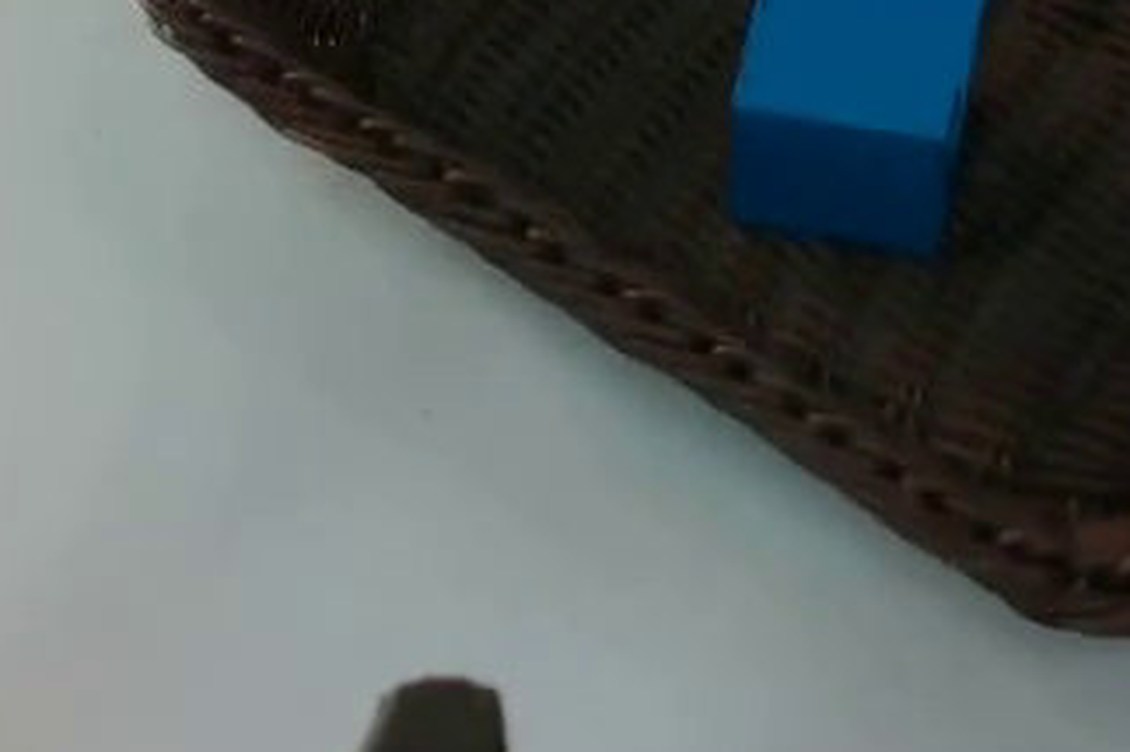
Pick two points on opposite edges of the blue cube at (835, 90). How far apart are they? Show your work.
Real size ≈ 4.9 cm
Opposite edges: (741, 73), (964, 115)
Size in the image = √((964 - 741)² + (115 - 73)²) = 227 px
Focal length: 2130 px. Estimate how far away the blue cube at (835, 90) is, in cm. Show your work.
Distance from the camera = focal length × real size / size in the image = 2130 × 4.9 / 227 = 46.0 cm
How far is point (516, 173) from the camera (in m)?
0.525
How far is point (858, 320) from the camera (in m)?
0.497
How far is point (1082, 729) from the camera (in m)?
0.456
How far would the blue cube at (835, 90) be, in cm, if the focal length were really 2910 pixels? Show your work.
Distance from the camera = focal length × real size / size in the image = 2910 × 4.9 / 227 = 62.8 cm
